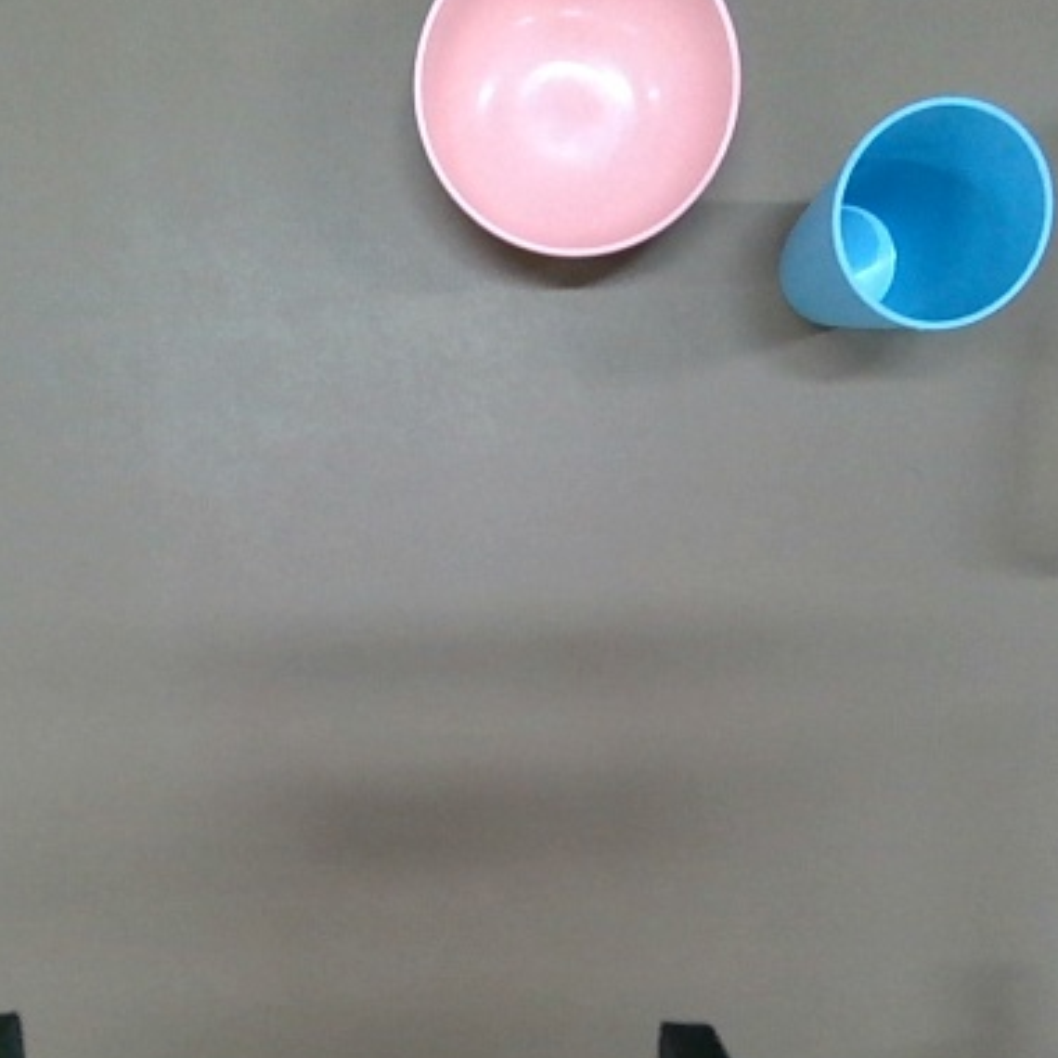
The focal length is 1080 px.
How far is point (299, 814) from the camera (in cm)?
55.2
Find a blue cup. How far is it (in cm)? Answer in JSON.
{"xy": [931, 229], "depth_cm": 46.7}
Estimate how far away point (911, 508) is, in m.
0.52
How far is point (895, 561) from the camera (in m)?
0.53
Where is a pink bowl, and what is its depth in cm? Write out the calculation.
Pixel: (572, 98)
Opposite edges: (419, 118), (733, 118)
Span in pixels = 733 - 419 = 314 px
Physical span ≈ 13.2 cm
Depth = focal length × physical span / span in pixels = 1080 × 13.2 / 314 = 45.4 cm
